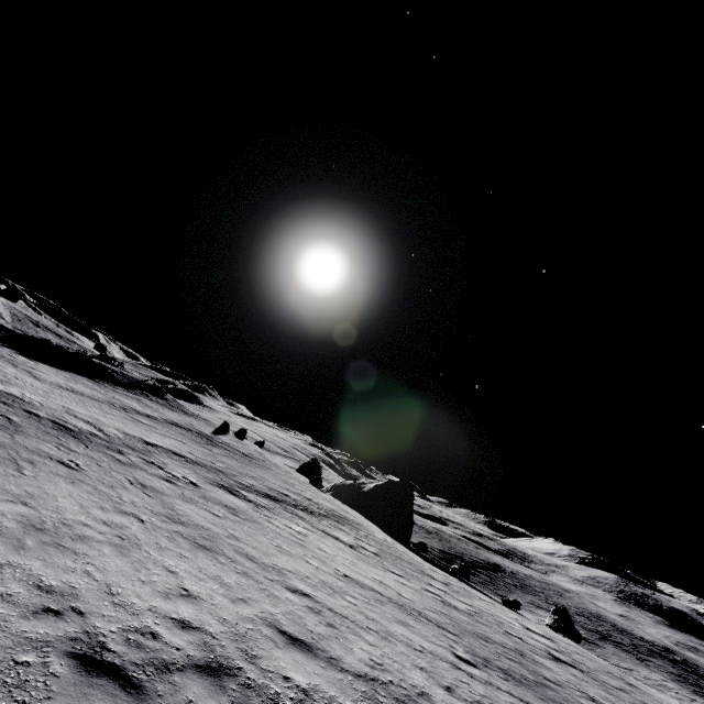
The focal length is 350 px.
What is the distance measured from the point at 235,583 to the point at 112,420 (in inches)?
758

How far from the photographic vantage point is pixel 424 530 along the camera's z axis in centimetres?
7719

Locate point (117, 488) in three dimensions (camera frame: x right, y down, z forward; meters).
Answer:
(-7.95, 4.64, 11.92)

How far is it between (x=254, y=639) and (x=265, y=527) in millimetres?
8619

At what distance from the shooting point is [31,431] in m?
13.6

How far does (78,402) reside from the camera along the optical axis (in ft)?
80.2

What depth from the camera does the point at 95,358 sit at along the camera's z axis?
51.7m

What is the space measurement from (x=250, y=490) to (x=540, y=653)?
16587 millimetres

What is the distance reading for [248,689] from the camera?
5867 mm

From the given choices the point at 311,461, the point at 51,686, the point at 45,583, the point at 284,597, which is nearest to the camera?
the point at 51,686

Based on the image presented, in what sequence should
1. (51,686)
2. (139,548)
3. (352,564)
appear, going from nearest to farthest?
1. (51,686)
2. (139,548)
3. (352,564)

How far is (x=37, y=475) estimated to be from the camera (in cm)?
1012

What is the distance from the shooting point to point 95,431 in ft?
60.1

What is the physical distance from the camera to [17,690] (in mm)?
4188

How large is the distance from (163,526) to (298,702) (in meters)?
6.68

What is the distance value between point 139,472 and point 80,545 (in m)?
7.85

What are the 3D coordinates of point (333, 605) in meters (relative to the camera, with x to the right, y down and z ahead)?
(-0.55, 7.73, 10.73)

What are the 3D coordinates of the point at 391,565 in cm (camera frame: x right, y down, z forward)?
(210, 1150, 1892)

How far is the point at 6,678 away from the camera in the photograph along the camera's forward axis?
4.27 m

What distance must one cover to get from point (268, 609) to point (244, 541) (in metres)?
4.30

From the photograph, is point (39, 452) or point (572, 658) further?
point (572, 658)

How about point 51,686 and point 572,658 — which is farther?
point 572,658

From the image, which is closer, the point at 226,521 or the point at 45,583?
the point at 45,583
